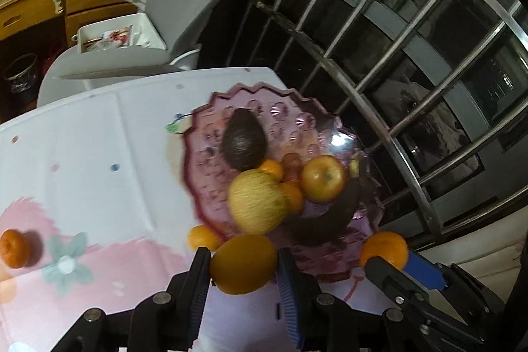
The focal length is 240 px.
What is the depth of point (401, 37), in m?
0.281
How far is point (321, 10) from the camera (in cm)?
39.9
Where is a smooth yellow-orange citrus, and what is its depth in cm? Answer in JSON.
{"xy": [243, 264], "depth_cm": 10.8}
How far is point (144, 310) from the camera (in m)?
0.067
